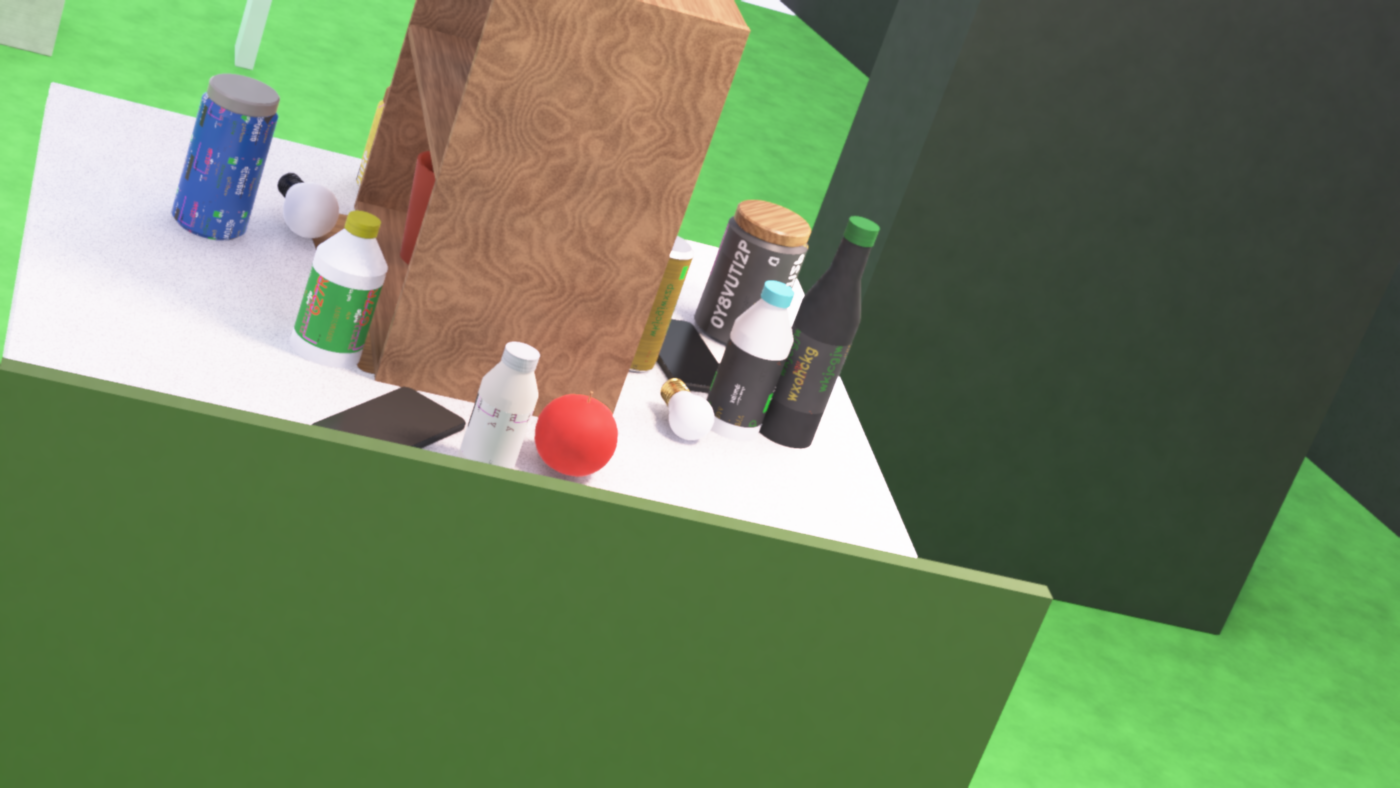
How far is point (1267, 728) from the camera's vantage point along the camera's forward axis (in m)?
4.413

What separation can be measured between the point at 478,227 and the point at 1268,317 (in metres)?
2.321

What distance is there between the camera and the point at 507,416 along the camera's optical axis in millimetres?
2274

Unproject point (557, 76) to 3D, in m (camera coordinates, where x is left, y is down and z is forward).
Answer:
(0.123, -0.274, 2.297)

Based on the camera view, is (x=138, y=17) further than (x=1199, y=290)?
Yes

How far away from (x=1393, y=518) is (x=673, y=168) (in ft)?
11.039

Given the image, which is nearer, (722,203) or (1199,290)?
(1199,290)

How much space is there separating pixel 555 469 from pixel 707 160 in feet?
12.146

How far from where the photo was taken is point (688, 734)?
218.7cm

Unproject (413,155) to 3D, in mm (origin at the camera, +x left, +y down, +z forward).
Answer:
(293, -244, 2722)

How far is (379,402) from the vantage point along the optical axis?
235.2cm

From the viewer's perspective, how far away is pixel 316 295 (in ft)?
7.801

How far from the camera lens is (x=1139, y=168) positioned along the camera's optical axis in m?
4.213

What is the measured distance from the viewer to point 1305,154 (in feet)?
13.933

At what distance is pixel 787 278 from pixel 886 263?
1.524 metres

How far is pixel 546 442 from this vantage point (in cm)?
233.5

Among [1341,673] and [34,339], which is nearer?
[34,339]
